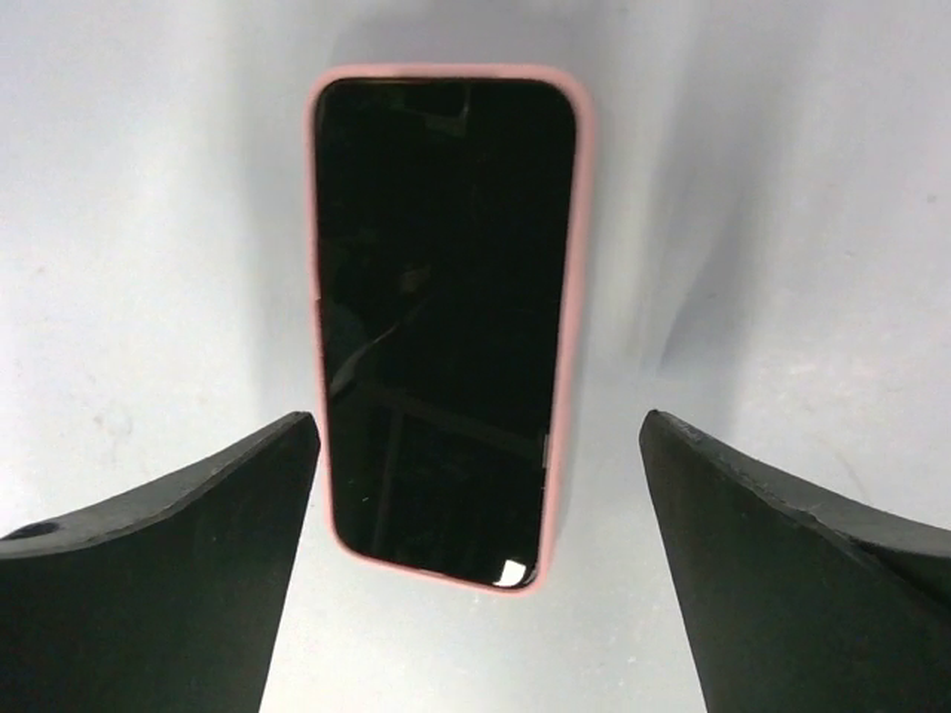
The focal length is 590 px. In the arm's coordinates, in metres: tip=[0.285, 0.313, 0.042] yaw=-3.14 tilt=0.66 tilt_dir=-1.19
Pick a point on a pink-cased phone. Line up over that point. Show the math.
Pink-cased phone: pixel (569, 326)
Going straight down, the gripper lands at: (491, 386)
Offset right in the image ~ 0.021 m
Offset up in the image ~ 0.017 m
Image right, in the arm's axes = (cos(yaw), sin(yaw)) = (cos(-3.14), sin(-3.14)) = (-1.000, -0.002)
Image up, in the arm's axes = (-sin(yaw), cos(yaw)) = (0.002, -1.000)
Move = offset right * image right + offset up * image up = 0.021 * (-1.000, -0.002) + 0.017 * (0.002, -1.000) = (-0.021, -0.017) m
Target = tip + move = (0.285, 0.313) + (-0.021, -0.017) = (0.264, 0.296) m
Length of the move = sqrt((-0.021)**2 + (-0.017)**2) = 0.027 m
Lined up before the move (within 0.02 m)? 0.027 >= 0.02, so no
